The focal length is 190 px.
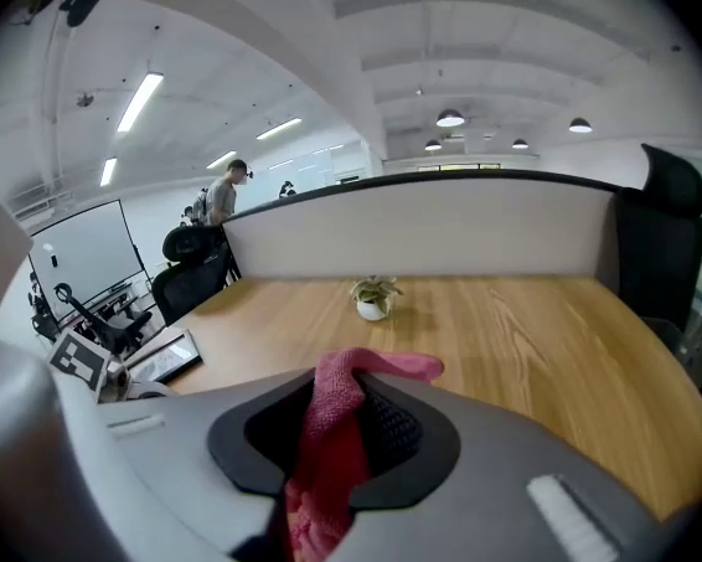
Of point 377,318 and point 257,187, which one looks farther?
point 257,187

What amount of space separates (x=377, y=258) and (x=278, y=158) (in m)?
5.883

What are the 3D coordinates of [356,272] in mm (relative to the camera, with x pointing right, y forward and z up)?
(17, 553, 26)

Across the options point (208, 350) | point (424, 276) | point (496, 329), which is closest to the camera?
point (496, 329)

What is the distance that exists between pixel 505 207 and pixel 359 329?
44.7 cm

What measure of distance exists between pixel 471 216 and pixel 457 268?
0.454 feet

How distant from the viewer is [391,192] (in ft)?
1.417

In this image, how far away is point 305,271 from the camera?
1.999ft

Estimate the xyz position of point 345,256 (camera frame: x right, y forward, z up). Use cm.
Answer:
(-1.6, 54.2, 7.3)

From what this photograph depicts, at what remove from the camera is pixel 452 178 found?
1.245ft

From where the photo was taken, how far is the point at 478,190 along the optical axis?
1.215 ft

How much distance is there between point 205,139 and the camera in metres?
3.660

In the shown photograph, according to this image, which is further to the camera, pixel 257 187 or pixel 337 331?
pixel 257 187

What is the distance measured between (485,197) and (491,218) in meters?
0.054

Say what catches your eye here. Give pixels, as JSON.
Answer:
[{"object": "cloth", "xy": [333, 448]}]

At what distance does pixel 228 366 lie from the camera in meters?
0.284

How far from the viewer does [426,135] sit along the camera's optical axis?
5419 mm

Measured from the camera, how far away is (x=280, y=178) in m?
4.886
